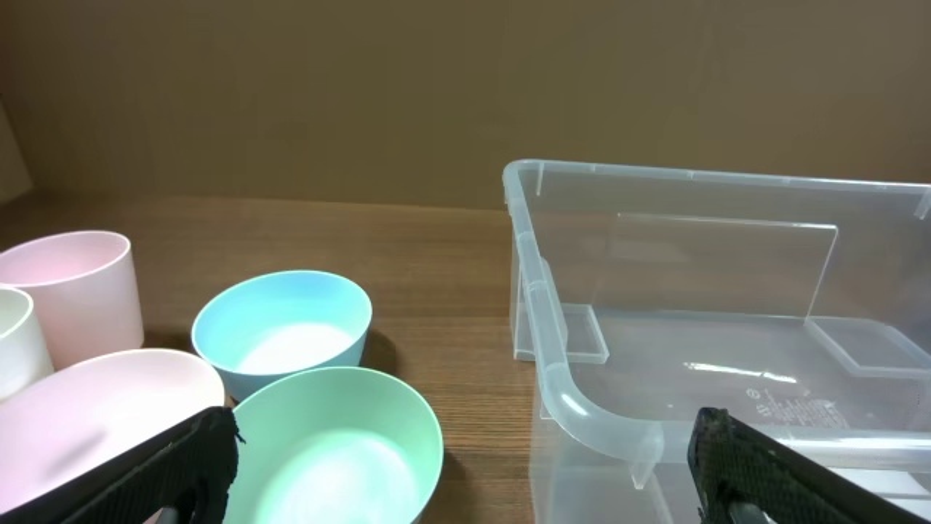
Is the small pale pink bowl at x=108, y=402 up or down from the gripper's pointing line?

Down

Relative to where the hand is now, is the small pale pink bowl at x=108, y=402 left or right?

Left

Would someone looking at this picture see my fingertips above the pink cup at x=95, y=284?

No

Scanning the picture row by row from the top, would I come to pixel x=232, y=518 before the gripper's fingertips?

No

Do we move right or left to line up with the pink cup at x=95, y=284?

Left

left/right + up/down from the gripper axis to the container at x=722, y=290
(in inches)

9.0 in right, 5.3 in down

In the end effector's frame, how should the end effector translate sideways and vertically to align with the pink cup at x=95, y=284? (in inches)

9.4 in left, 2.9 in down

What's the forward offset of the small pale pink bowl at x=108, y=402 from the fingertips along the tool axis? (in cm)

14.9 cm

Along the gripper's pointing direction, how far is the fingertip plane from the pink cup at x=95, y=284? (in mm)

192 mm

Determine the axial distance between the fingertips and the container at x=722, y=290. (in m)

0.296 m

